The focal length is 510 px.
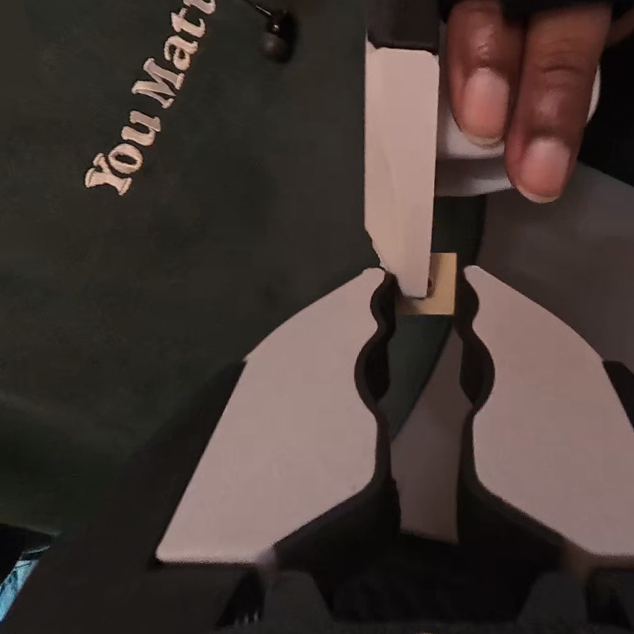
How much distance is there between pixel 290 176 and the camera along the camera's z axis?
25.0 centimetres

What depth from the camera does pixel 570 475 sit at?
2.65 inches

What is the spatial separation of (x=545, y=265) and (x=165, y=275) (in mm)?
176

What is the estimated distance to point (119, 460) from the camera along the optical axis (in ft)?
0.906

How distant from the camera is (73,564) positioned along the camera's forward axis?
71 mm

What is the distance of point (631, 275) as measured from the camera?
188mm

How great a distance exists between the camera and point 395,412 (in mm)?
267

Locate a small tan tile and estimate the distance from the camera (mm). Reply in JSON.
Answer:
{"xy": [445, 286], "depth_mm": 129}

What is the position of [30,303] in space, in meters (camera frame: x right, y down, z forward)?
(-0.117, -0.006, 0.254)

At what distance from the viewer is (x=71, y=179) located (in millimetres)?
249

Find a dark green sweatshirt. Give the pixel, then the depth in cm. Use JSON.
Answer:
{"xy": [12, 160], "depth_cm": 24.8}

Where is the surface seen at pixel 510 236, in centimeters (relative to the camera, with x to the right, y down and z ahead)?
(10.1, -4.1, 24.5)

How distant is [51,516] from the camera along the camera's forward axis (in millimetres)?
277
